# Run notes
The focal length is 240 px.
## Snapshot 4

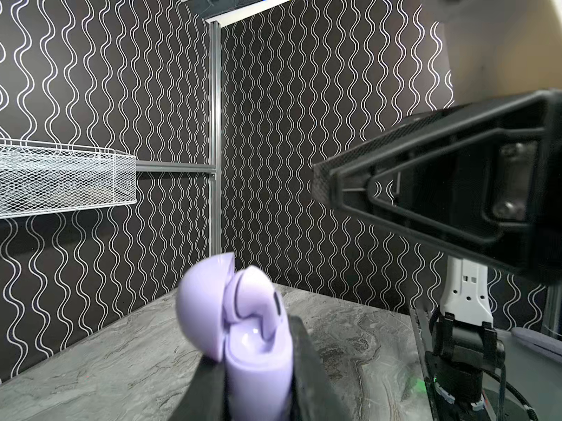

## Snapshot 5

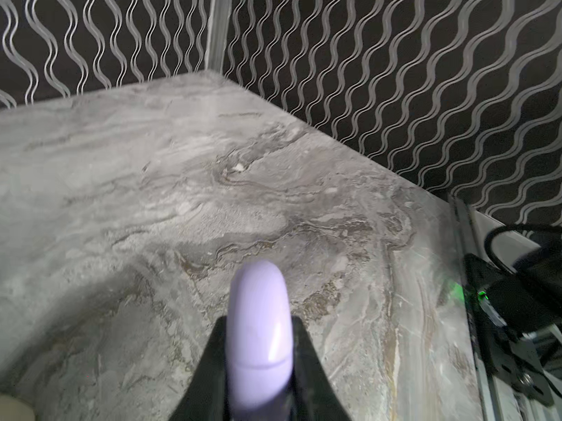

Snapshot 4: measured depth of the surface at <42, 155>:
432 mm
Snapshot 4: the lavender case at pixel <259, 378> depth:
65 mm
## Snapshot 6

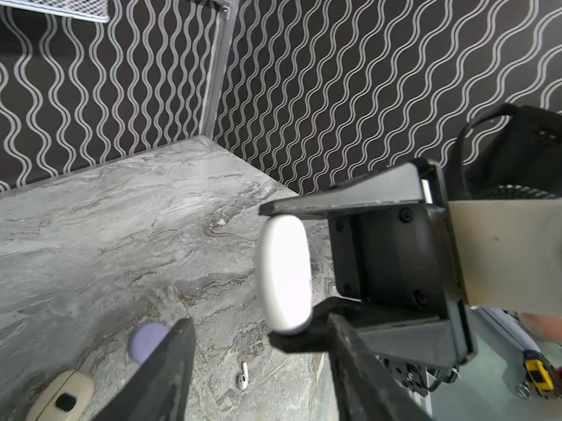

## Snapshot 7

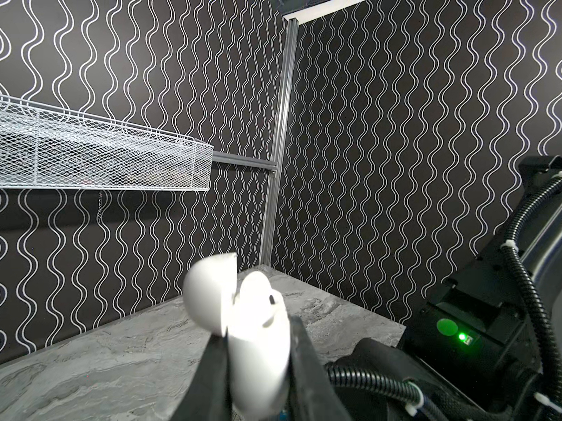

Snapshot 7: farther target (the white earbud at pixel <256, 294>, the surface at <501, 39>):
the surface at <501, 39>
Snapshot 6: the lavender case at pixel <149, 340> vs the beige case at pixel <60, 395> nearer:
the beige case
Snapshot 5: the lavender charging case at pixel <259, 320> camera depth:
72 mm
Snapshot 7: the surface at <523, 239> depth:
254 mm
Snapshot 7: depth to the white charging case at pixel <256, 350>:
71 mm
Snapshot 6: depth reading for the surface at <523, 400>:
512 mm
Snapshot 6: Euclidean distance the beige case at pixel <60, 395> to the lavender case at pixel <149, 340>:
92 mm
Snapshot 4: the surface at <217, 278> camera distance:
78 mm
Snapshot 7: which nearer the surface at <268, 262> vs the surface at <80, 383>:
the surface at <80, 383>
